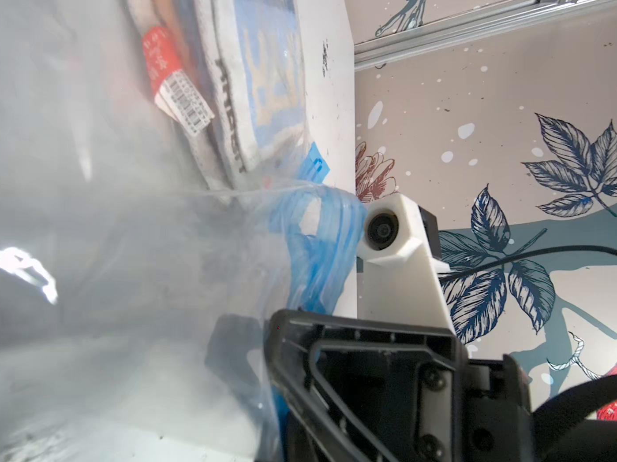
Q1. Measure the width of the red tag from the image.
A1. 16 mm.

